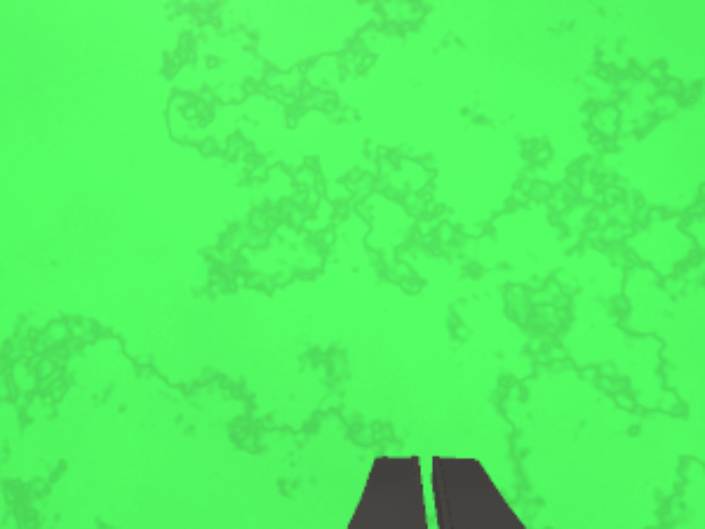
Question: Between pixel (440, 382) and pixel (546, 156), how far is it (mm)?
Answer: 47 millimeters

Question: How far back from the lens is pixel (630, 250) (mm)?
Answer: 112 millimeters

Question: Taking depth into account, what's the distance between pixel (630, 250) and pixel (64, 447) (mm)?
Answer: 112 millimeters

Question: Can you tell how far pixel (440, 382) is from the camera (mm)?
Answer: 111 millimeters

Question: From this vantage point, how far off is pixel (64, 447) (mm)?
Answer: 113 millimeters

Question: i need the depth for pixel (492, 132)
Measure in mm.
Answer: 116 millimeters

